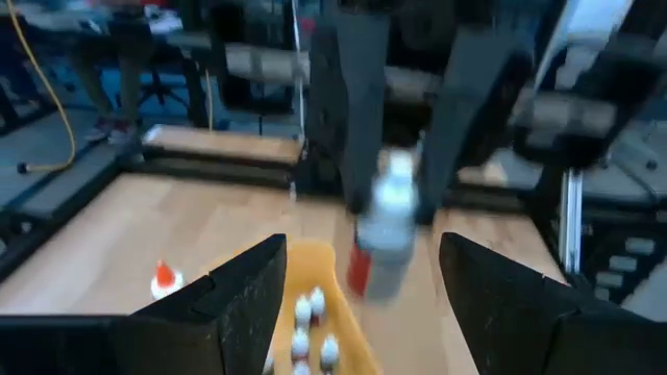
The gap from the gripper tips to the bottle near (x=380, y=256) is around 1.7 centimeters.
